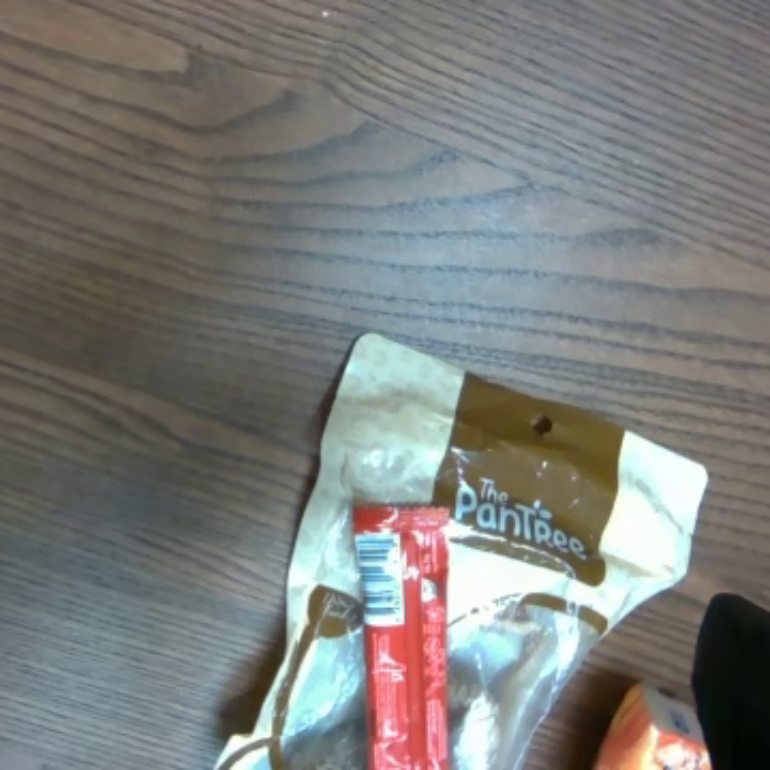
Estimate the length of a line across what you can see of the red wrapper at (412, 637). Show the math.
True size ~ 2.8 cm
Endpoints: (366, 637), (445, 637)
Size in the image = 445 - 366 = 79 px
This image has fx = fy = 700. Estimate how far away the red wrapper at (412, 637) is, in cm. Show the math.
Depth = focal length * true size / size in the image = 700 * 2.8 / 79 = 24.8 cm
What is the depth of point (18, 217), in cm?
25.0
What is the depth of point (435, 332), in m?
0.265
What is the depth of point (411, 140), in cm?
25.4
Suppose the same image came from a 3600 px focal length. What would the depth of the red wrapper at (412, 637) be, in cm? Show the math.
Depth = focal length * true size / size in the image = 3600 * 2.8 / 79 = 127.6 cm
